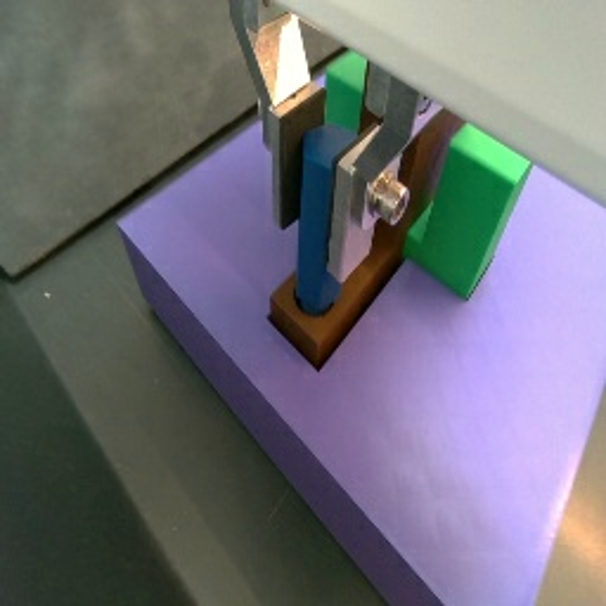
Is the spot at pixel (164, 254) at a shallower depth than the spot at pixel (117, 356)? True or false?
True
Can you tell if the spot at pixel (121, 540) is more than 9 centimeters away from the camera? True or false?
True
how far the spot at pixel (164, 254) from the spot at pixel (117, 356)
Measure in cm. A rough figure will do.
7 centimeters
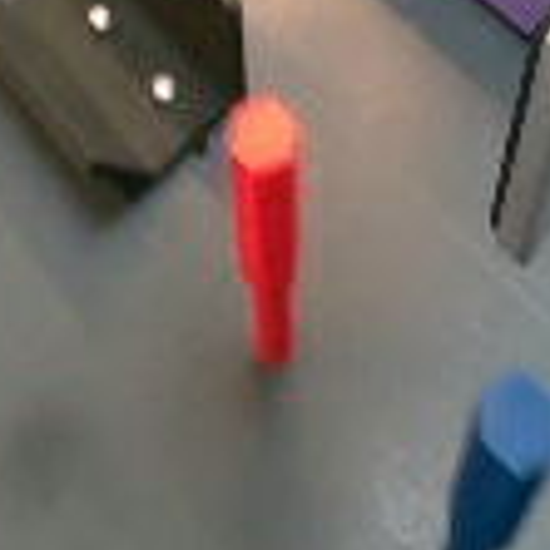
Is the spot at pixel (37, 532) at a shallower depth than the spot at pixel (170, 2)? True or false?
True
Can you tell if the spot at pixel (27, 443) is more than 10 centimeters away from the camera? True or false?
True
how far the spot at pixel (170, 2) from the spot at pixel (319, 458)
Measure in cm. A rough figure will do.
18 centimeters
